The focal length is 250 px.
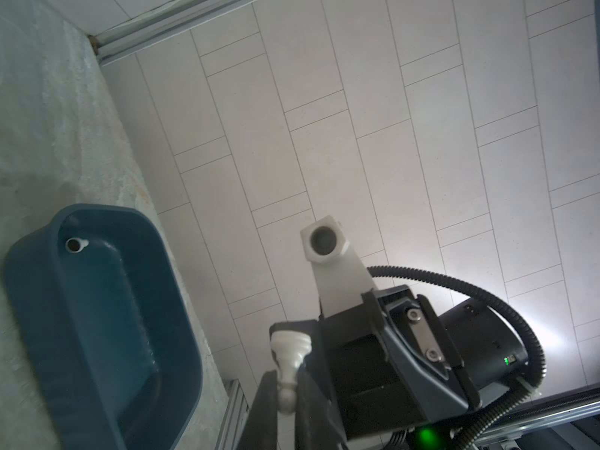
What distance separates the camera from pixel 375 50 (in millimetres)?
551

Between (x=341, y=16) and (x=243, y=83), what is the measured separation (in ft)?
0.76

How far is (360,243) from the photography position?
0.59 metres

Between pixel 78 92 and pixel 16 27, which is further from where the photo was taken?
pixel 78 92

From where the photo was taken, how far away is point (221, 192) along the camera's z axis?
55.7 centimetres

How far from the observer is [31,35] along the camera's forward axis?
31.5 centimetres

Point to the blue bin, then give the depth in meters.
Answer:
(30, 311), 0.185 meters

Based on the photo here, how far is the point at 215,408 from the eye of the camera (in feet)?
1.51

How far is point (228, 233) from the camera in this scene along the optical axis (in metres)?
0.57

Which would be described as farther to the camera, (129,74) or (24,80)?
(129,74)

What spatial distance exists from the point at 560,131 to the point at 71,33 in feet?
3.14

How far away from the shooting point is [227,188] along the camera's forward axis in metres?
0.56

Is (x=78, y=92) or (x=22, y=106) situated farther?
(x=78, y=92)

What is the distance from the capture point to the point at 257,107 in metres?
0.55

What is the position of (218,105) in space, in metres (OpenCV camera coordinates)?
(-0.177, -0.237, 0.538)

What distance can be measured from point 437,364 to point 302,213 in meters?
0.46

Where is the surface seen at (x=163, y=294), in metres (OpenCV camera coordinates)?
(-0.195, 0.093, 0.338)

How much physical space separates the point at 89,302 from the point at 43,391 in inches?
3.66
